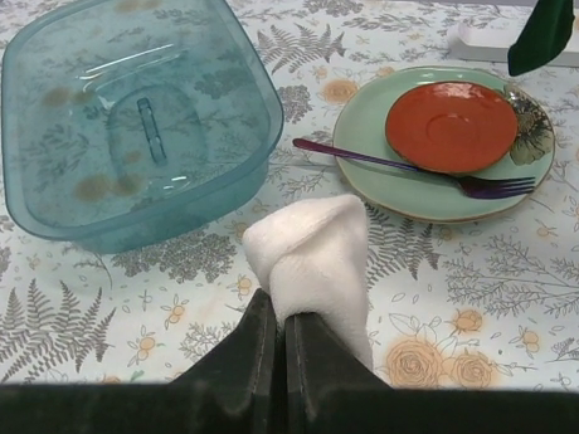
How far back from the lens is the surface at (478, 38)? 54.4 cm
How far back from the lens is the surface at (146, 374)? 38.8 cm
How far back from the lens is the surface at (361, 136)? 48.5 cm
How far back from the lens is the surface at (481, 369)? 35.3 cm
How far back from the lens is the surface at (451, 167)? 43.3 cm
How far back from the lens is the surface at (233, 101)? 56.9 cm
